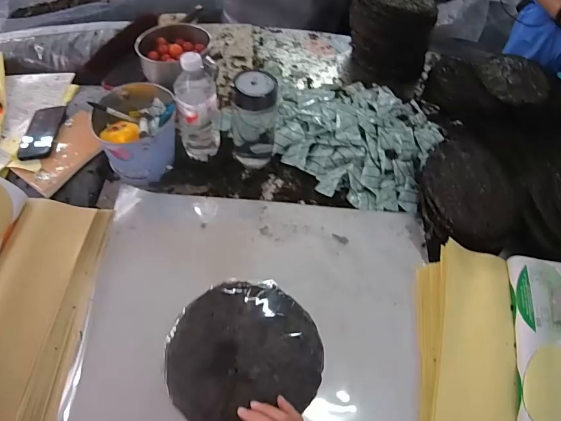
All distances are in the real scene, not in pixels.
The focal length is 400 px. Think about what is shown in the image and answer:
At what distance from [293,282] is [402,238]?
21.7 cm

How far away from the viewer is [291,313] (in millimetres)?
487

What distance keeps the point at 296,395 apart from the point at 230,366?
0.09 meters

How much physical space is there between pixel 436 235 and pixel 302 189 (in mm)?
261

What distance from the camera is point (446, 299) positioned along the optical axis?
1.912 feet

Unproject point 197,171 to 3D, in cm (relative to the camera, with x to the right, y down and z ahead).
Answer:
(-14.9, -7.1, 71.0)

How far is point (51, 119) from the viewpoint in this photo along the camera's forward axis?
72.9 cm

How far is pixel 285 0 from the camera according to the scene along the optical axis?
5.089 ft

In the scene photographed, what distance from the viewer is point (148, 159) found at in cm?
63.2

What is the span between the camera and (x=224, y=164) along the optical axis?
728mm

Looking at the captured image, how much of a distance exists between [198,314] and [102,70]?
62.9cm

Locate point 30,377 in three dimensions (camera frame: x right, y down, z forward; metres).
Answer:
(-0.339, 0.241, 0.443)

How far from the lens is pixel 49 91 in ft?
2.54

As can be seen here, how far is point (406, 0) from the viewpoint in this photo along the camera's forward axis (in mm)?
802

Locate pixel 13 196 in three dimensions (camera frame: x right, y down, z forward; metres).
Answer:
(-0.447, -0.027, 0.564)

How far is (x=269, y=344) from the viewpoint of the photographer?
46.8 centimetres
